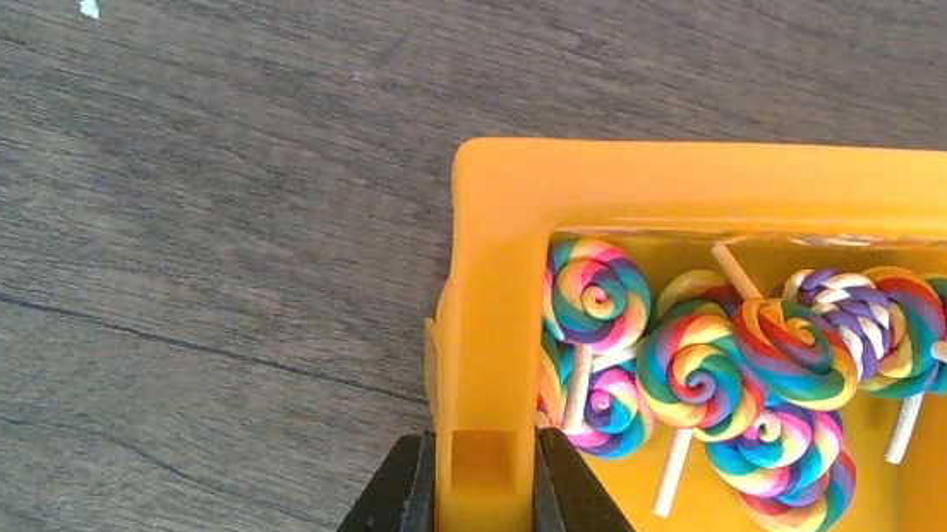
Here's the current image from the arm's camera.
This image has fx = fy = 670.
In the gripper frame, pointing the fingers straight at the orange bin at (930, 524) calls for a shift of 9.6 centimetres right and 4.7 centimetres down.
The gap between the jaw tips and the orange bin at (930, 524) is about 11.1 centimetres.
